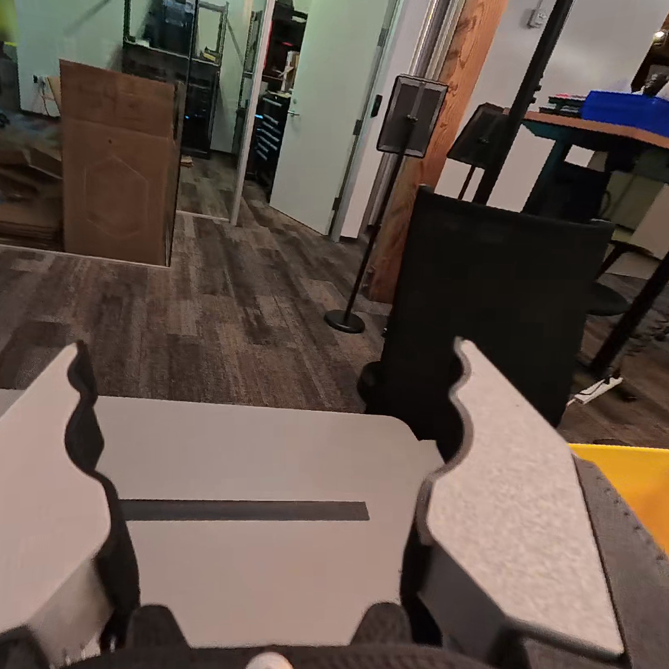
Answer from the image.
### The cardboard box at x=115, y=159 is how far from the camera? I need it in meters. No need to be exact.
Roughly 2.3 m.

### Which one is more distant from the lens: point x=614, y=255 or point x=470, y=599?
Point x=614, y=255.

### From point x=332, y=250, how far is the cardboard box at x=115, y=159? I need it in meters. No need to be exact.
Roughly 2.1 m.

